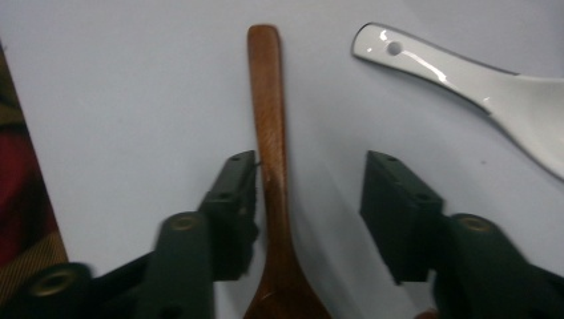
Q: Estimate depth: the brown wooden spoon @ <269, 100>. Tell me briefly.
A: Roughly 5.2 inches from the viewpoint.
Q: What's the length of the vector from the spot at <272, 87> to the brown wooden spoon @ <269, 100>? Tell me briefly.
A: Somewhere around 0.3 inches.
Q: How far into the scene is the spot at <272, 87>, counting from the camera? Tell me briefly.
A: Depth: 5.2 inches.
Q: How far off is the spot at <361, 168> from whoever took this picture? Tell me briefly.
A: 4.9 inches from the camera.
